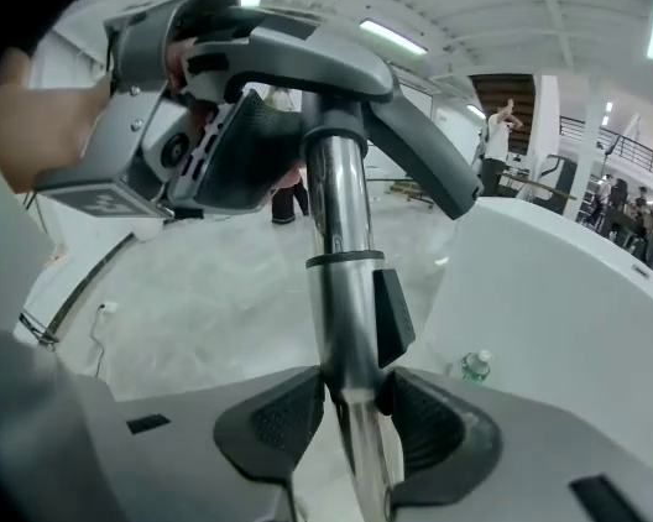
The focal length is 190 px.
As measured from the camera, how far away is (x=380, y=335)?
0.290 feet

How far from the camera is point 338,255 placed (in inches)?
3.77

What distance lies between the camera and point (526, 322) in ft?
0.97

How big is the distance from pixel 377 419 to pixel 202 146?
20.6 cm

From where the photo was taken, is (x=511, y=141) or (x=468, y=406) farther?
(x=511, y=141)

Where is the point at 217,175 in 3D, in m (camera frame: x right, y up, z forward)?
(-0.074, 0.057, 0.115)

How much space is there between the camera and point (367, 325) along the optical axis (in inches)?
3.51

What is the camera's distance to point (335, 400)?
0.09m

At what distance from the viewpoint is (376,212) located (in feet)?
7.77

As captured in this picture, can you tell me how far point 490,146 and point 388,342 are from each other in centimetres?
299.5

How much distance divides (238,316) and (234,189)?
91.0 centimetres

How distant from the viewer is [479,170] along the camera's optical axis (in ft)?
6.39

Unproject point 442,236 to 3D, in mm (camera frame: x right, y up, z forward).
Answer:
(1136, 259, 1634)

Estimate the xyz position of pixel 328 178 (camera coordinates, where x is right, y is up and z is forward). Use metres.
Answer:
(0.000, 0.047, 0.103)

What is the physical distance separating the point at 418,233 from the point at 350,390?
6.237 feet

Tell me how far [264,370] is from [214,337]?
1.043 ft

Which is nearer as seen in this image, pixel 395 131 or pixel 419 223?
pixel 395 131

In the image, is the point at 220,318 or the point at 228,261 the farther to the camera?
the point at 228,261

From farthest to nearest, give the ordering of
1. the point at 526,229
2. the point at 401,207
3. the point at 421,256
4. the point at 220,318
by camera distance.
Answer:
the point at 401,207 → the point at 421,256 → the point at 220,318 → the point at 526,229

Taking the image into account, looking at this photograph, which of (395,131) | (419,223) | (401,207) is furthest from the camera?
(401,207)

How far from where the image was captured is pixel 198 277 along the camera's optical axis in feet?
4.01

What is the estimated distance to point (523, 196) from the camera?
2.05 meters

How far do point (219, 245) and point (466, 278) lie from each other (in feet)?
6.13
